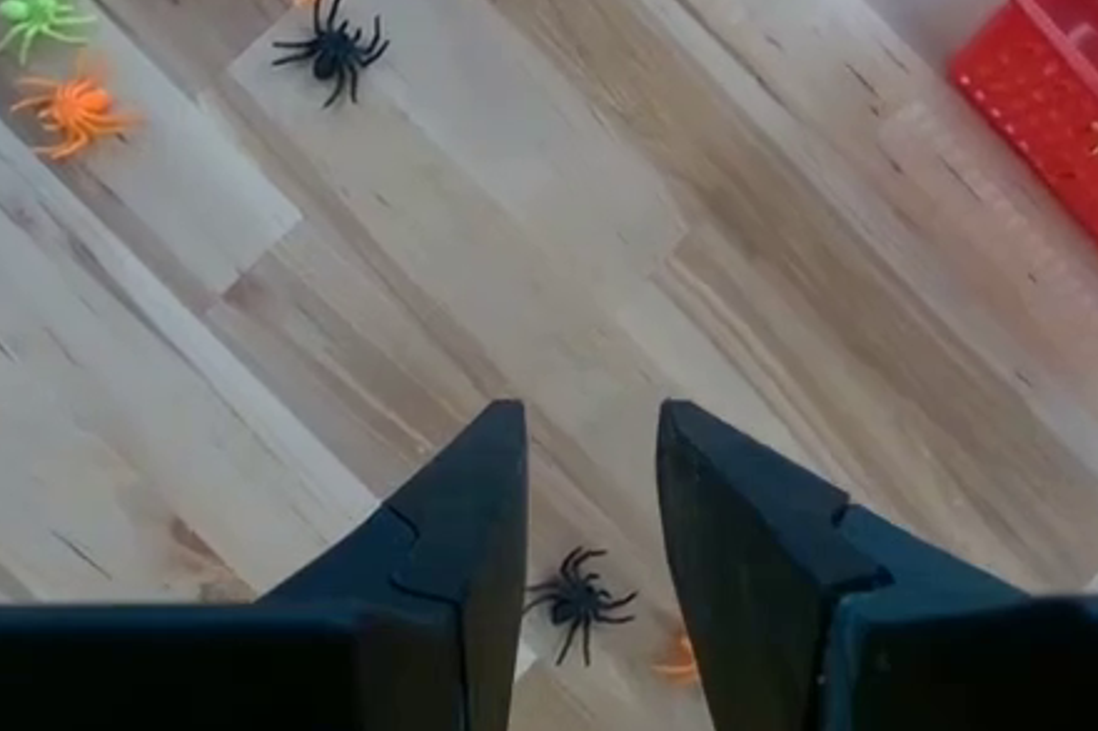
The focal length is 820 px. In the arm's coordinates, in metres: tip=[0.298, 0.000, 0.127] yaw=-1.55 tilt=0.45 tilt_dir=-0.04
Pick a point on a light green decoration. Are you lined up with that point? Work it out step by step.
Light green decoration: pixel (38, 8)
Spot straight below the gripper: (551, 398)
Error right in the picture ≈ -0.156 m
Error up in the picture ≈ 0.118 m
Picture right, in the arm's axes = (cos(yaw), sin(yaw)) = (cos(-1.55), sin(-1.55)) = (0.021, -1.000)
Picture up, in the arm's axes = (-sin(yaw), cos(yaw)) = (1.000, 0.021)
Move = error right × picture right + error up × picture up = -0.156 × (0.021, -1.000) + 0.118 × (1.000, 0.021) = (0.115, 0.158) m
Target = tip + move = (0.298, 0.000) + (0.115, 0.158) = (0.413, 0.158) m
Length of the move = √(0.115² + 0.158²) = 0.195 m
Lined up (within 0.02 m)? 0.195 ≥ 0.02, so no
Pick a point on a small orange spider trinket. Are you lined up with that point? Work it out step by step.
Small orange spider trinket: pixel (76, 106)
Spot straight below the gripper: (551, 398)
Error right in the picture ≈ -0.143 m
Error up in the picture ≈ 0.088 m
Picture right, in the arm's axes = (cos(yaw), sin(yaw)) = (cos(-1.55), sin(-1.55)) = (0.021, -1.000)
Picture up, in the arm's axes = (-sin(yaw), cos(yaw)) = (1.000, 0.021)
Move = error right × picture right + error up × picture up = -0.143 × (0.021, -1.000) + 0.088 × (1.000, 0.021) = (0.085, 0.145) m
Target = tip + move = (0.298, 0.000) + (0.085, 0.145) = (0.383, 0.145) m
Length of the move = √(0.085² + 0.145²) = 0.168 m
Lined up (within 0.02 m)? 0.168 ≥ 0.02, so no
